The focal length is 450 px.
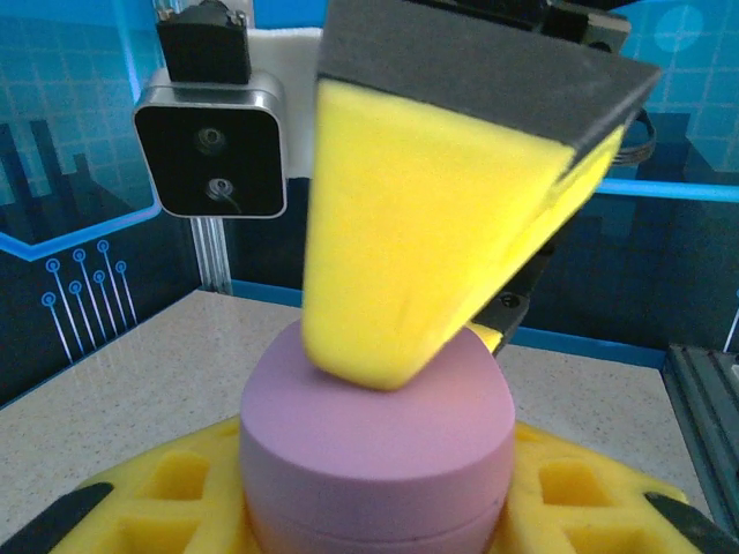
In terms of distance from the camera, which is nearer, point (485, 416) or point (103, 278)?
point (485, 416)

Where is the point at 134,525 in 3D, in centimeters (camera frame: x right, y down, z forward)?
(-2.9, 3.0, 5.4)

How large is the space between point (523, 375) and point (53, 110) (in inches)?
25.69

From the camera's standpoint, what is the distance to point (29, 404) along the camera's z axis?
508mm

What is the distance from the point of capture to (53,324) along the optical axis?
0.57 metres

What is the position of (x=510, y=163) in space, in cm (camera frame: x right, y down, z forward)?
(1.6, -1.3, 5.2)

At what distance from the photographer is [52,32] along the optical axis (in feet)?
1.72

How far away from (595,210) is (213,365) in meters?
0.52

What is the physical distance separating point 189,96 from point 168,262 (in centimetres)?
67.5

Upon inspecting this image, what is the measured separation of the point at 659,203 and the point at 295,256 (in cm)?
53.3

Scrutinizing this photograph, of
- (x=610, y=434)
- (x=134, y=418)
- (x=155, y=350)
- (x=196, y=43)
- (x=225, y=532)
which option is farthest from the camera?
(x=155, y=350)

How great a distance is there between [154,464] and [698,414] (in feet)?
1.85

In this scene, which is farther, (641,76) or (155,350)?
(155,350)

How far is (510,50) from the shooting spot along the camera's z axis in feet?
0.21

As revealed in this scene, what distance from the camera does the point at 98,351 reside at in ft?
1.99

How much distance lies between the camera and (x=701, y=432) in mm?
447

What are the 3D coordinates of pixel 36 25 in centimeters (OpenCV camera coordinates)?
(-37.9, -28.5, 50.7)

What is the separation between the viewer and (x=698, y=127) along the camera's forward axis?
1.632 ft

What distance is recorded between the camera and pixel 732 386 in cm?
51.1

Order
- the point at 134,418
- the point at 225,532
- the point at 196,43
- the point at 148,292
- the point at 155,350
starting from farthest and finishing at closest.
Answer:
the point at 148,292 > the point at 155,350 > the point at 134,418 > the point at 196,43 > the point at 225,532

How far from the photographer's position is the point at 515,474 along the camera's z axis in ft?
0.20

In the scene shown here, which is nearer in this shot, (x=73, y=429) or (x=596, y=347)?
(x=73, y=429)
